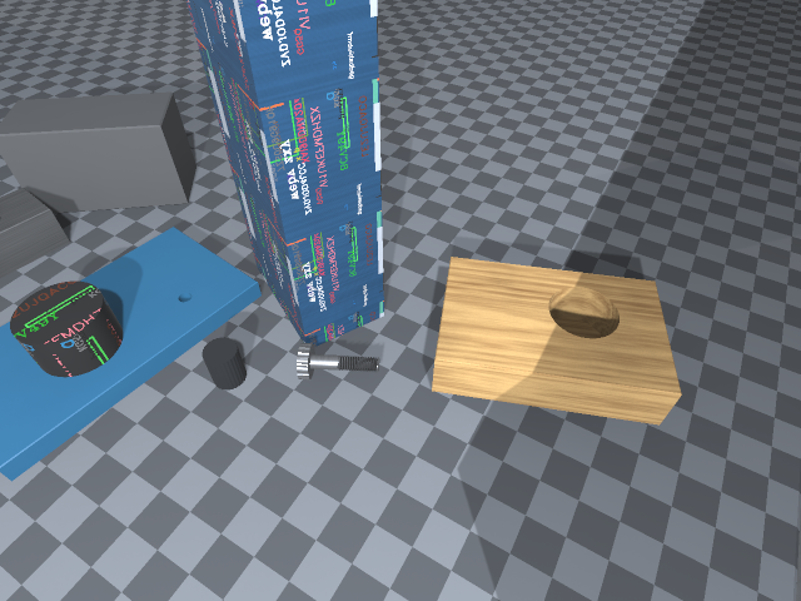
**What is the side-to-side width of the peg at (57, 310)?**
42 millimetres

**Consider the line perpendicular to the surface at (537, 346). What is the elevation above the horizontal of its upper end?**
90 degrees

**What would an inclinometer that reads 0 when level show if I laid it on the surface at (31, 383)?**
0 degrees

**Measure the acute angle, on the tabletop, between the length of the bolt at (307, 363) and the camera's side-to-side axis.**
3 degrees

